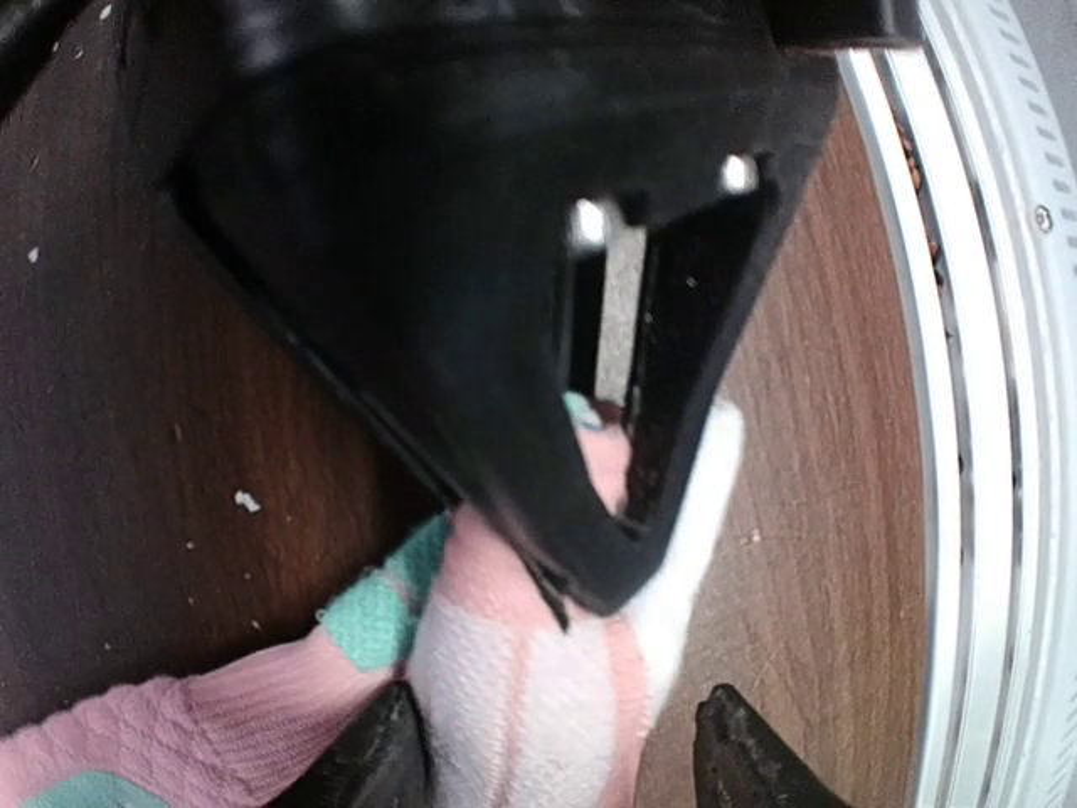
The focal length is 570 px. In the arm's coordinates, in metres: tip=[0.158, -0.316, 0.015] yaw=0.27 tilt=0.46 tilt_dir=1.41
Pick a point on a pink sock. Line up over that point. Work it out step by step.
Pink sock: pixel (541, 711)
Going straight down, the gripper lands at: (559, 714)
Gap right in the image ≈ -0.006 m
Gap up in the image ≈ 0.011 m
Image right, in the arm's axes = (cos(yaw), sin(yaw)) = (cos(0.27), sin(0.27)) = (0.964, 0.267)
Image up, in the arm's axes = (-sin(yaw), cos(yaw)) = (-0.267, 0.964)
Move = gap right · image right + gap up · image up = -0.006 · (0.964, 0.267) + 0.011 · (-0.267, 0.964) = (-0.009, 0.009) m
New position = tip + move = (0.158, -0.316) + (-0.009, 0.009) = (0.149, -0.307) m
Distance to move = √((-0.009)² + 0.009²) = 0.013 m
Lined up already (within 0.02 m)? 0.013 < 0.02, so yes
